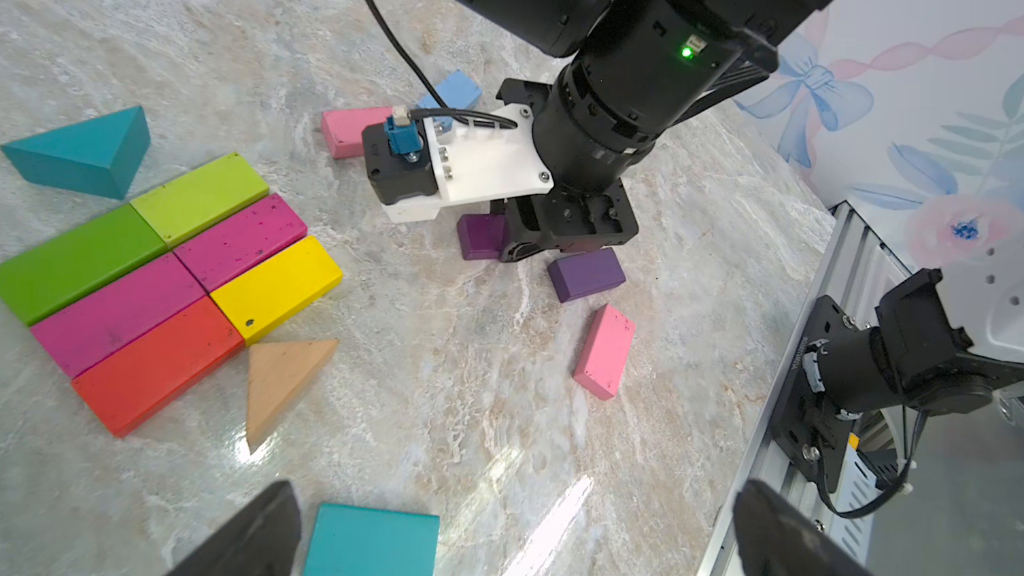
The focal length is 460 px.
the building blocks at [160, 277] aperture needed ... 29 millimetres
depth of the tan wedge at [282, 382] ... 221 millimetres
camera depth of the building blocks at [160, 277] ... 229 millimetres
